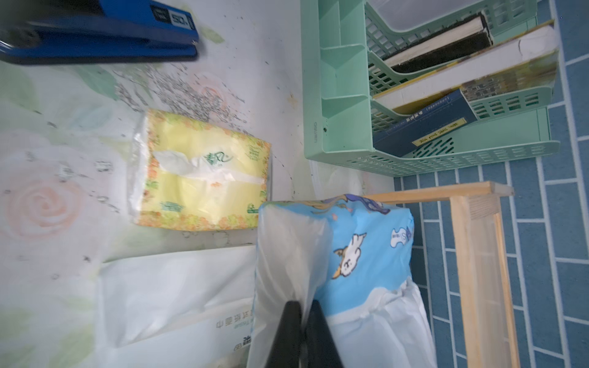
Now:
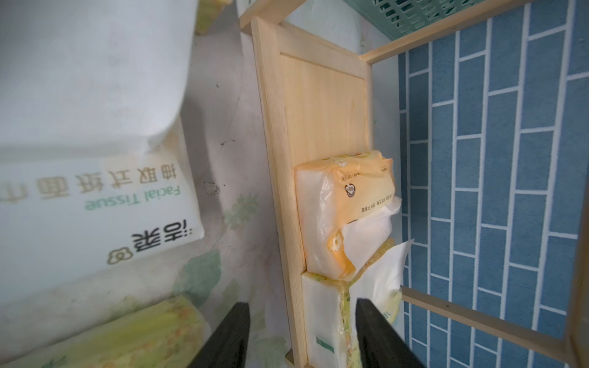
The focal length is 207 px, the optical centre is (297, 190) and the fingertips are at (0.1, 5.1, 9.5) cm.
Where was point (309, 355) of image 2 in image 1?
out of view
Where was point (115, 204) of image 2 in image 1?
[242, 325]
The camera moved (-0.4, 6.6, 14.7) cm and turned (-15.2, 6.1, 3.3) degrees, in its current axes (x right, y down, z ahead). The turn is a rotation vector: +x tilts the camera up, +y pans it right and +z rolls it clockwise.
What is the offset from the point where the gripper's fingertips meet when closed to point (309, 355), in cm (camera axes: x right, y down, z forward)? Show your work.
Match in image 1: out of view, so can't triangulate
Estimated depth ~ 20.4 cm
Right of the camera ~ 1.1 cm
Down from the camera ~ 15.2 cm
Offset = (right, down, depth) - fingertips = (1.1, 15.2, 20.4) - (0.1, 5.1, 9.5) = (1.0, 10.1, 10.9) cm
If I closed now, would that point be between the fingertips? no
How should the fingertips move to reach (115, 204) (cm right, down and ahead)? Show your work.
Match in image 1: (242, 325)
Lens distortion: small
With the camera's turn undone = (242, 325) rotated by (15.2, -6.1, -3.3) degrees = (232, 263)
Disparity in x = 232 - 115 = 117 px
Pixels from centre = 232 - 297 = -65 px
Depth = (focal length * move right - pixels from centre * move ahead) / disparity = (207 * (-0.4) - (-65) * 14.7) / 117 = (-82.8 - (-955.5)) / 117 = 872.7 / 117 = 7.5 cm
Right of the camera = (x - centre x) * depth / focal length = (115 - 297) * 7.5 / 207 = -6.6 cm
Down from the camera = (y - centre y) * depth / focal length = (204 - 190) * 7.5 / 207 = 0.5 cm
Offset = (right, down, depth) - fingertips = (-6.6, 0.5, 7.5) - (0.1, 5.1, 9.5) = (-6.7, -4.6, -2.0) cm
If I closed now, would that point be between the fingertips? no
